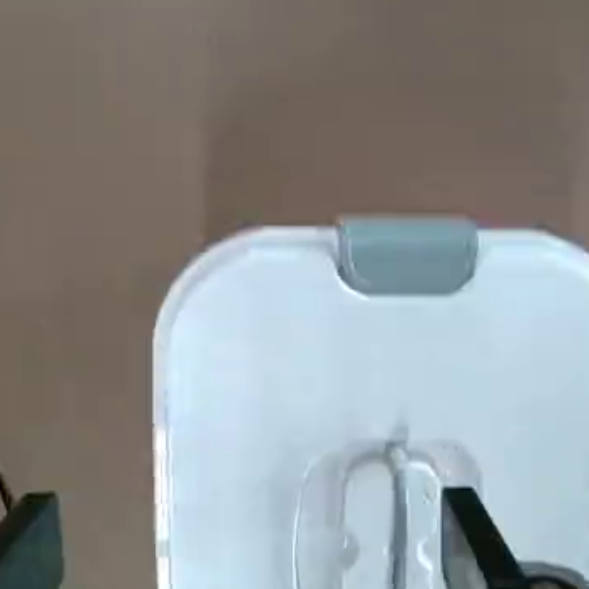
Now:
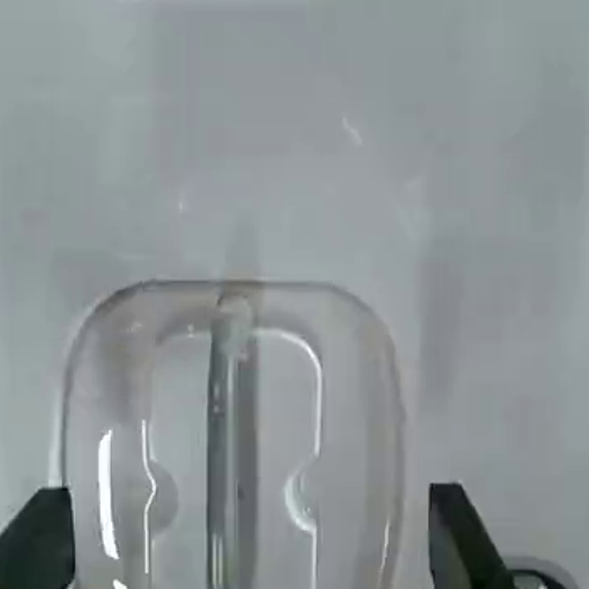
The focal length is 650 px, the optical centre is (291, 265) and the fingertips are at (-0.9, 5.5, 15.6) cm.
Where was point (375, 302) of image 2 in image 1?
[471, 446]
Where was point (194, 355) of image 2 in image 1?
[372, 474]
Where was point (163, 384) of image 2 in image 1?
[351, 491]
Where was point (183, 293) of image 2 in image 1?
[365, 445]
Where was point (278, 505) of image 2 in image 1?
[414, 554]
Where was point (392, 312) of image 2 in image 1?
[481, 451]
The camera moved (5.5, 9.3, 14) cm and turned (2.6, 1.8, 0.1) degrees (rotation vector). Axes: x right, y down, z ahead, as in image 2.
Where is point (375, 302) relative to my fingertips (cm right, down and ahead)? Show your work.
Same point in image 1: (471, 446)
Lens distortion: small
Corrected for the turn = (471, 446) rotated by (-2.6, -1.8, -0.1) degrees = (452, 476)
Shift in y = 476 - 302 = 174 px
Pixels from centre = 476 - 265 = 211 px
Depth = (focal length * move down - pixels from centre * move ahead) / shift = (650 * 9.3 - 211 * 14) / 174 = (6045 - 2954) / 174 = 3091 / 174 = 17.8 cm
Right of the camera = (x - centre x) * depth / focal length = (375 - 291) * 17.8 / 650 = 2.3 cm
Down from the camera = (y - centre y) * depth / focal length = (302 - 265) * 17.8 / 650 = 1.0 cm
Offset = (right, down, depth) - fingertips = (2.3, 1.0, 17.8) - (-0.9, 5.5, 15.6) = (3.2, -4.5, 2.2) cm
If I closed now, would that point be between the fingertips? no
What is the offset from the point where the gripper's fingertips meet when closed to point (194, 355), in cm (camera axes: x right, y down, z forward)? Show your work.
Same point in image 1: (372, 474)
Lens distortion: small
Corrected for the turn = (372, 474) rotated by (-2.6, -1.8, -0.1) degrees = (353, 506)
Shift in x = 353 - 194 = 159 px
Pixels from centre = 353 - 291 = 62 px
Depth = (focal length * move right - pixels from centre * move ahead) / shift = (650 * 5.5 - 62 * 14) / 159 = (3575 - 868) / 159 = 2707 / 159 = 17.0 cm
Right of the camera = (x - centre x) * depth / focal length = (194 - 291) * 17.0 / 650 = -2.5 cm
Down from the camera = (y - centre y) * depth / focal length = (355 - 265) * 17.0 / 650 = 2.4 cm
Offset = (right, down, depth) - fingertips = (-2.5, 2.4, 17.0) - (-0.9, 5.5, 15.6) = (-1.6, -3.1, 1.4) cm
If I closed now, would that point be between the fingertips? no
